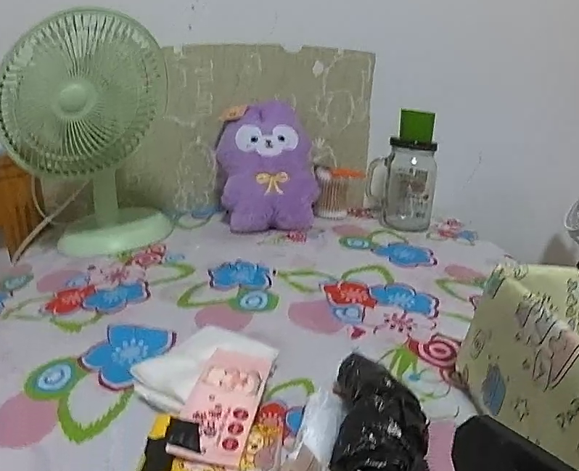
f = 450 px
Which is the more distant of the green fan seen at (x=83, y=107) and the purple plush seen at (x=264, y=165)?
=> the purple plush
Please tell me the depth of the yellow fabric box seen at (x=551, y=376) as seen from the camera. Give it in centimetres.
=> approximately 20.1 cm
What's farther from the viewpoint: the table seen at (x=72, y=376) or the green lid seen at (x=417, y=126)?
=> the green lid
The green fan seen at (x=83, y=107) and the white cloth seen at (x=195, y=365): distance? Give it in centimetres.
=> approximately 34.3 cm
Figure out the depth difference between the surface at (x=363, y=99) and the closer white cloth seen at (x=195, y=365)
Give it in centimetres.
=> approximately 46.2 cm
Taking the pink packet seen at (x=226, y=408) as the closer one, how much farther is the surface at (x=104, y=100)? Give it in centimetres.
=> approximately 23.9 cm
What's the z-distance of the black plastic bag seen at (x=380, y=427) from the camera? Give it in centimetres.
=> approximately 22.6 cm
